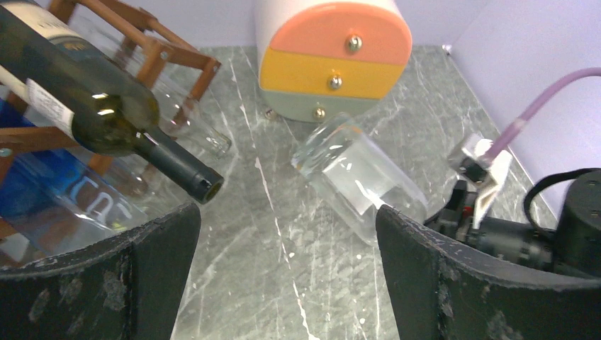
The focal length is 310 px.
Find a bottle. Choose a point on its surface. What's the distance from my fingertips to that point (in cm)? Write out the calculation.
Where the fingertips would meet: pixel (287, 207), depth ≈ 14.9 cm
Bottle: pixel (59, 74), depth ≈ 23.6 cm
Ahead = object depth - fingertip depth = 23.6 - 14.9 = 8.7 cm
Right of the fingertips ≈ -18.2 cm
Down from the fingertips ≈ -9.4 cm
Straight-line distance = √(ahead² + right² + down²) = √(8.7² + (-18.2)² + (-9.4)²) = 22.3 cm
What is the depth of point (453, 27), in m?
0.804
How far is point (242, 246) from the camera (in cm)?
45.8
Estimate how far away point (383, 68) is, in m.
0.475
